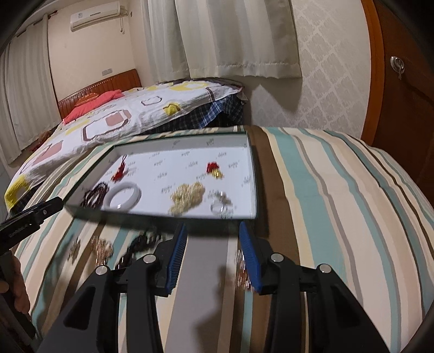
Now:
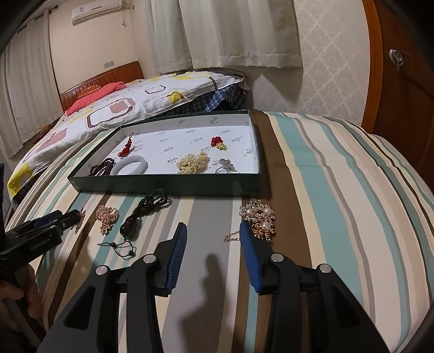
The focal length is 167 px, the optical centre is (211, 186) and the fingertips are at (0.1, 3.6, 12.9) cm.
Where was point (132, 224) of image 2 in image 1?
[127, 263]
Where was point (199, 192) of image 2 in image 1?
[193, 229]
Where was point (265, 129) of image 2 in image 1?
[263, 152]
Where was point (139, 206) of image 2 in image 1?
[132, 245]
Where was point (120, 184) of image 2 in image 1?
[113, 215]
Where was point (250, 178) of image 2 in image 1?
[246, 220]
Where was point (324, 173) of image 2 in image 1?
[324, 203]
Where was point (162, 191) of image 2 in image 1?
[155, 229]
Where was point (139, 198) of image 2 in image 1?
[132, 234]
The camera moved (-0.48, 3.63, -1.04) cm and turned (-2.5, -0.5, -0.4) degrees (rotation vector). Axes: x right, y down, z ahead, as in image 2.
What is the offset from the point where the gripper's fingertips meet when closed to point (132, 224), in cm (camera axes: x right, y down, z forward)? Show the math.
Same point in image 1: (127, 263)
Lens distortion: too large to triangulate
Depth: about 16.9 cm
Right of the camera: about -9.0 cm
Down from the camera: about 4.3 cm
Offset = (right, down, depth) - fingertips = (-9.0, 4.3, 16.9) - (0.1, 3.6, 12.9) = (-9.1, 0.7, 4.0) cm
Would the fingertips close on that exact spot? no
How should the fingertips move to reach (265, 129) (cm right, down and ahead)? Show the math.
Same point in image 1: (263, 152)
Lens distortion: too large to triangulate
Depth: about 31.2 cm
Right of the camera: about 10.8 cm
Down from the camera: about -11.5 cm
Offset = (right, down, depth) - fingertips = (10.8, -11.5, 31.2) - (0.1, 3.6, 12.9) = (10.7, -15.1, 18.3) cm
Would the fingertips close on that exact spot? no
